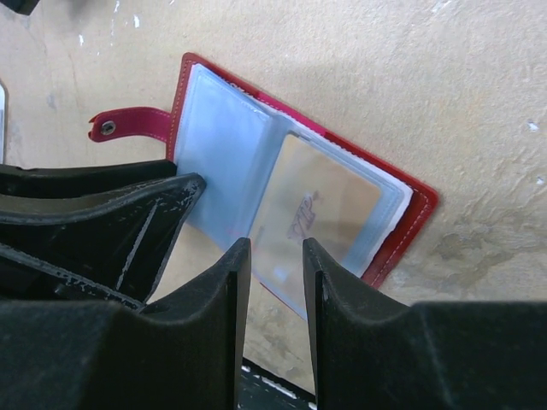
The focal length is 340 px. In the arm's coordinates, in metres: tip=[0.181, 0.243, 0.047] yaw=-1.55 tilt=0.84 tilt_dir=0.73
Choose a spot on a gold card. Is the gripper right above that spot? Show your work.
Gold card: pixel (316, 198)
Going straight down, the gripper lands at: (310, 227)
Error right in the image ~ 0.003 m
Error up in the image ~ 0.016 m
Image right, in the arm's axes = (cos(yaw), sin(yaw)) = (cos(-1.55), sin(-1.55)) = (0.021, -1.000)
Image up, in the arm's axes = (-sin(yaw), cos(yaw)) = (1.000, 0.021)
Move = error right * image right + error up * image up = 0.003 * (0.021, -1.000) + 0.016 * (1.000, 0.021) = (0.016, -0.003) m
New position = tip + move = (0.181, 0.243) + (0.016, -0.003) = (0.197, 0.240) m
Length of the move = sqrt(0.016**2 + (-0.003)**2) = 0.016 m
Lined up (within 0.02 m)? 0.016 < 0.02, so yes
